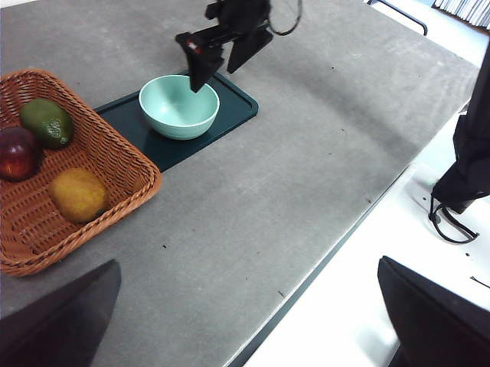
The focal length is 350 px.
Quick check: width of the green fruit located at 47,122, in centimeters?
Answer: 4.8 cm
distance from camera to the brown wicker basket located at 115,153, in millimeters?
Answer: 460 mm
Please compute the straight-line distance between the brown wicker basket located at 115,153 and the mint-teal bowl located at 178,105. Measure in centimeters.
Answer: 16.4 cm
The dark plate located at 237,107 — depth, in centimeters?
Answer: 62.7 cm
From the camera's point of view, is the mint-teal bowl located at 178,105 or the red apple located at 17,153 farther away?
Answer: the mint-teal bowl
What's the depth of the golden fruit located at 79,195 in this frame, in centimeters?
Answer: 40.5 cm
